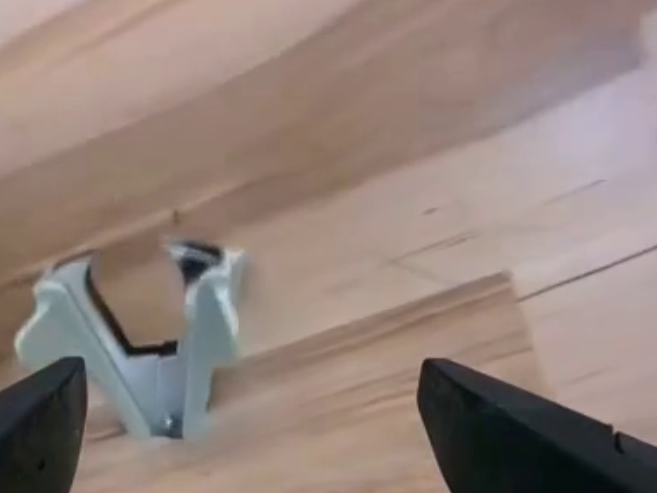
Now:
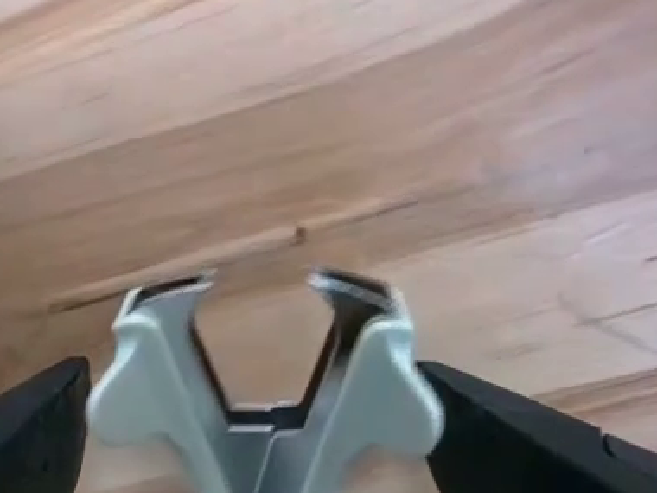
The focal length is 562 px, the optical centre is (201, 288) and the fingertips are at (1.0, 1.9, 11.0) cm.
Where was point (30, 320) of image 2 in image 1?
out of view
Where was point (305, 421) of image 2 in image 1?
[176, 349]
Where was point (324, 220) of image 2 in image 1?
[194, 201]
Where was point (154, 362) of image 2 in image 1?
[65, 314]
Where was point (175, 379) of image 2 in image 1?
[83, 327]
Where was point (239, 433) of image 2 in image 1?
[136, 362]
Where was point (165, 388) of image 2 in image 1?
[76, 334]
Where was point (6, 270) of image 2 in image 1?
out of view
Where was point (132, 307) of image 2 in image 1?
[48, 276]
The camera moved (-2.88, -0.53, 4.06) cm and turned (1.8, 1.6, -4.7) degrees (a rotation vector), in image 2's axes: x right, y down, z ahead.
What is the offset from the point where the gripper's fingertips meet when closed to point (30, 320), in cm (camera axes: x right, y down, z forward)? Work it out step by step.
Match in image 1: out of view, so can't triangulate
Estimated depth: about 12.4 cm
Right of the camera = (x - centre x) * depth / focal length = (30 - 201) * 12.4 / 562 = -3.8 cm
Down from the camera = (y - centre y) * depth / focal length = (320 - 288) * 12.4 / 562 = 0.7 cm
Offset = (right, down, depth) - fingertips = (-3.8, 0.7, 12.4) - (1.0, 1.9, 11.0) = (-4.8, -1.2, 1.4) cm
Between the fingers? no
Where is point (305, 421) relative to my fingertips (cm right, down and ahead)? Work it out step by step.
Match in image 1: (176, 349)
Lens distortion: small
With the camera's turn undone = (176, 349) rotated by (-1.8, -1.6, 4.7) degrees = (154, 364)
Parallax in x = 154 - 305 = -151 px
Pixels from centre = 154 - 201 = -47 px
Depth = (focal length * move right - pixels from centre * move ahead) / parallax = (562 * (-2.88) - (-47) * 4.06) / (-151) = (-1618.56 - (-190.82)) / (-151) = -1427.74 / (-151) = 9.5 cm
Right of the camera = (x - centre x) * depth / focal length = (305 - 201) * 9.5 / 562 = 1.8 cm
Down from the camera = (y - centre y) * depth / focal length = (421 - 288) * 9.5 / 562 = 2.2 cm
Offset = (right, down, depth) - fingertips = (1.8, 2.2, 9.5) - (1.0, 1.9, 11.0) = (0.8, 0.3, -1.5) cm
Between the fingers? yes
